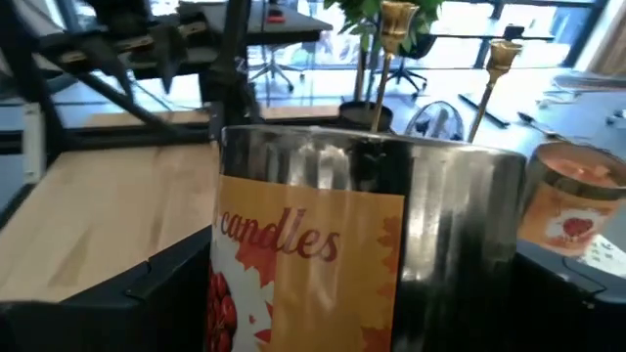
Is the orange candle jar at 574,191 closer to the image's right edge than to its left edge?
yes

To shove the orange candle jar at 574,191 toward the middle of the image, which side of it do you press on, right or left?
right

